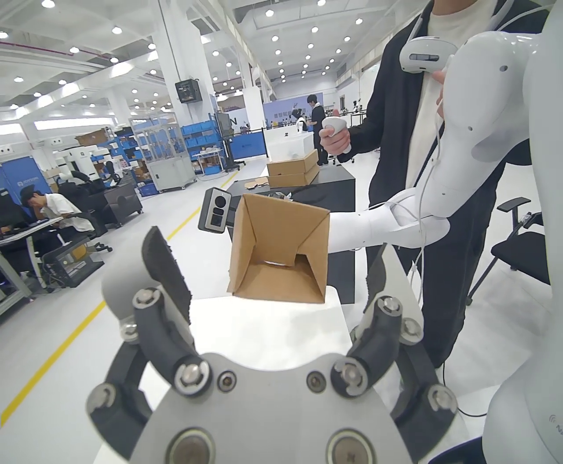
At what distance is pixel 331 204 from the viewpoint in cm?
110.1

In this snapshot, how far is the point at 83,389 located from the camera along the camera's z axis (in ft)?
3.88

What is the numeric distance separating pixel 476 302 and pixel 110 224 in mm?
4997

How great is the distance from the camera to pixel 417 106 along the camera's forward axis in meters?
0.48

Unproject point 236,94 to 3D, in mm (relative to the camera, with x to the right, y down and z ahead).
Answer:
(-1210, -4475, 6544)

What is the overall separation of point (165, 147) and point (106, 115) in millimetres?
3001

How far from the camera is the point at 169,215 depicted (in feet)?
12.32

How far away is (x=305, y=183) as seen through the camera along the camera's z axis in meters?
1.07

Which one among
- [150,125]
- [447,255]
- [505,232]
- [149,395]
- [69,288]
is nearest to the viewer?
[149,395]

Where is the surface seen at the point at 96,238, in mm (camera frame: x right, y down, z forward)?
(-3004, 65, 3413)

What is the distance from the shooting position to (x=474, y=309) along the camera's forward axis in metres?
1.25

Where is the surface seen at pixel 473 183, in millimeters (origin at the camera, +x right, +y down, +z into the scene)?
(310, -80, 310)

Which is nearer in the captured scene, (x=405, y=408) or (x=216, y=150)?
(x=405, y=408)

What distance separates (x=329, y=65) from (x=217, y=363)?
8.44 metres

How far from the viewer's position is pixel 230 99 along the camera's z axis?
6595 mm

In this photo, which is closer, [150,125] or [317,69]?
[150,125]

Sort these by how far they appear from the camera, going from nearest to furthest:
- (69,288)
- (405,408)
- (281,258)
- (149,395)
1. (405,408)
2. (281,258)
3. (149,395)
4. (69,288)

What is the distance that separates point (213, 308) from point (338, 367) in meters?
0.76

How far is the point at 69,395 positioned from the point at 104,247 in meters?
2.19

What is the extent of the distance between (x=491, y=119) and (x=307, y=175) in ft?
2.89

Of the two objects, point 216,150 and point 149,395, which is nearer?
point 149,395

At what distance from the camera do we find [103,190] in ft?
11.72

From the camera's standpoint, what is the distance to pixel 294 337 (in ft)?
1.93
